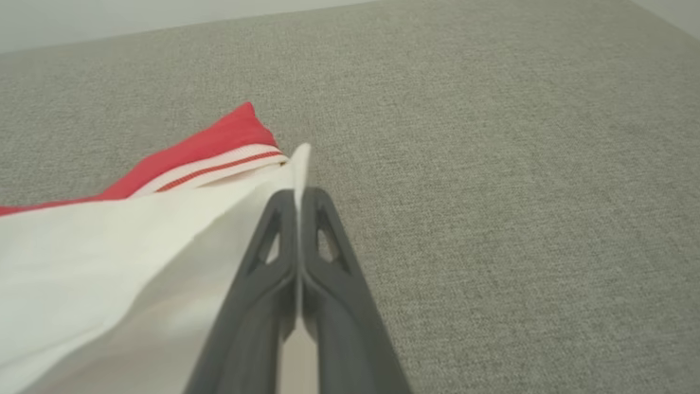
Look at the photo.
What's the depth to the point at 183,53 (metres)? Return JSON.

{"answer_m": 0.319}

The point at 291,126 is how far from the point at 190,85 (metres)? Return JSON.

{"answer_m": 0.082}

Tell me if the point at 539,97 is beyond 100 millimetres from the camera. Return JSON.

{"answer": true}

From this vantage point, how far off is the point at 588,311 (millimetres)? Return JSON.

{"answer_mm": 164}

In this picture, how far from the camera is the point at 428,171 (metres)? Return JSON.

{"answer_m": 0.213}

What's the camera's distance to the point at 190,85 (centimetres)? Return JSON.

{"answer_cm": 27.7}

